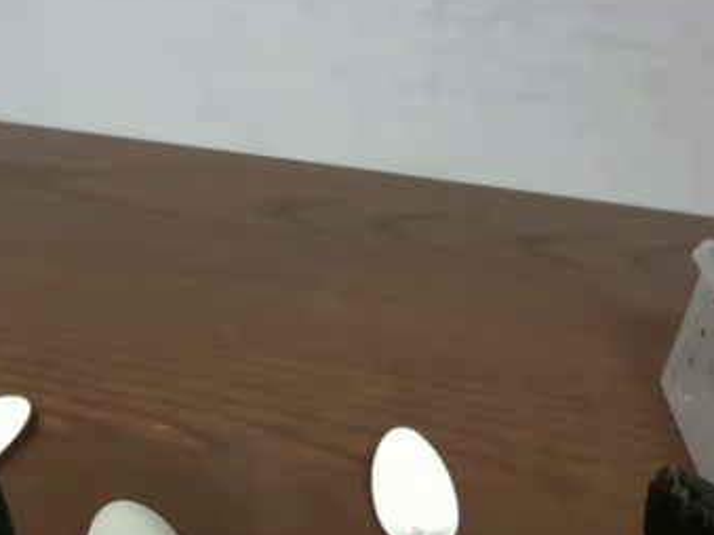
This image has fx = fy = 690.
Along the optical axis, what's the offset from the surface at (609, 506) to the surface at (405, 310)? Measure in centimetres. Tell me briefly.
Answer:
By about 11.0 centimetres.
What's the range from the camera to the surface at (72, 380)? Measure in centimetres. Answer in a sentence.
Answer:
It's roughly 33.9 centimetres from the lens.
Quick one: how much further out is the surface at (420, 146) than the surface at (378, 464)? Measure in centimetres. Answer in a sentence.
Answer:
My estimate is 29.2 centimetres.
Could you estimate how far the surface at (217, 382) is from the camera? Measure in centimetres. Tell me briefly.
Answer:
Maybe 35.5 centimetres.
distance the surface at (378, 464) and the surface at (420, 146)
Measure in centimetres. Tell me briefly.
Answer:
Roughly 35.4 centimetres.
Depth estimate for the surface at (609, 434), please. Measure in centimetres. Answer in a sentence.
Answer:
The surface at (609, 434) sits about 37.1 centimetres away.
I want to know how far the surface at (405, 310) is from the surface at (217, 382). Measure in centimetres. Answer in a sentence.
Answer:
They're about 13.7 centimetres apart.
